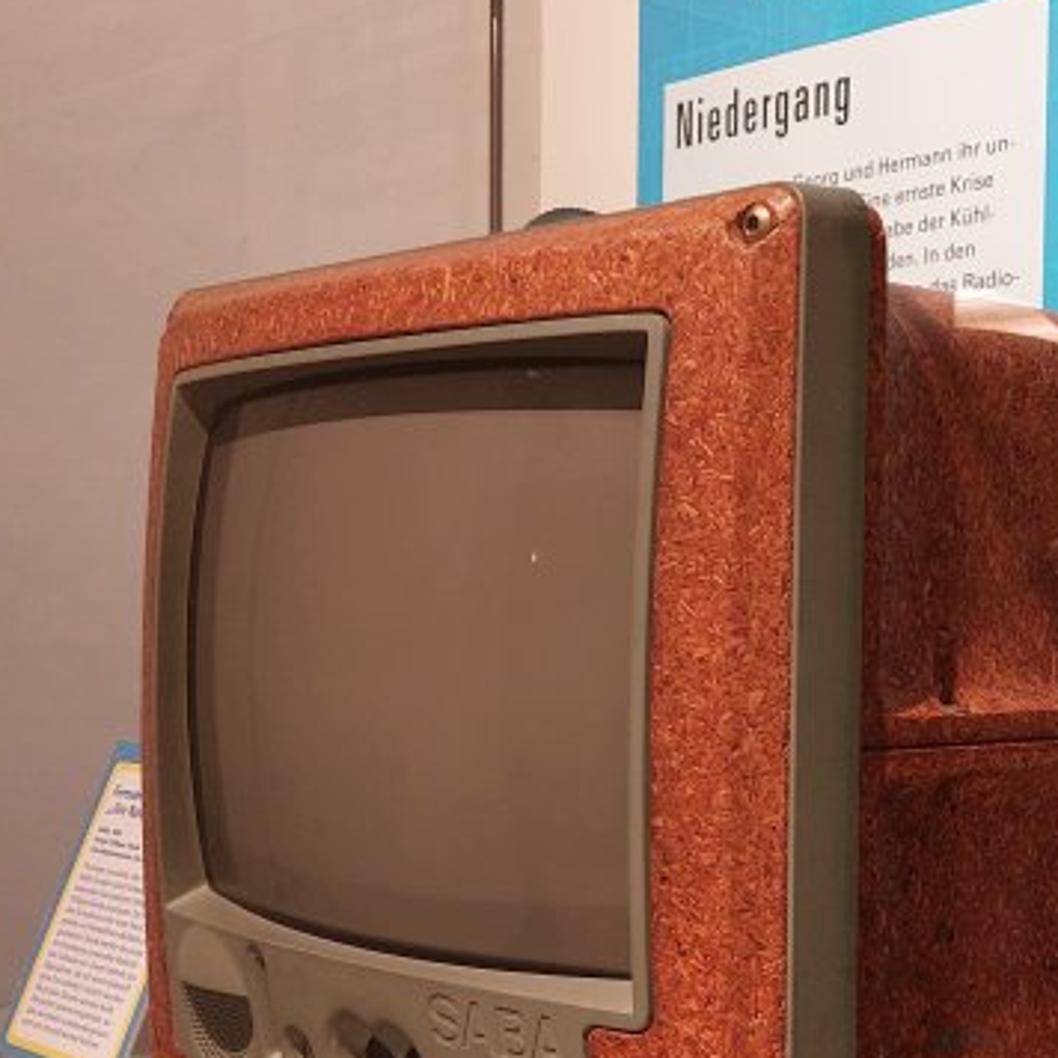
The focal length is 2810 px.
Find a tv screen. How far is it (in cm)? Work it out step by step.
Pixel: (423, 658)
Endpoints: (423, 367), (429, 955)
Size in the image = √((429 - 423)² + (955 - 367)²) = 588 px
Actual size ≈ 20.9 cm
Depth = focal length × actual size / size in the image = 2810 × 20.9 / 588 = 99.9 cm
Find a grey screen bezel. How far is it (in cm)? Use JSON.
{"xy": [176, 682], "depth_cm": 112.1}
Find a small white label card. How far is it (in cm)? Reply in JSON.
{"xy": [90, 949], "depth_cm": 137.6}
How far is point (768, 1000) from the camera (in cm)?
86.0
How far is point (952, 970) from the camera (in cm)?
95.0
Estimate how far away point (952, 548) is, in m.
0.95
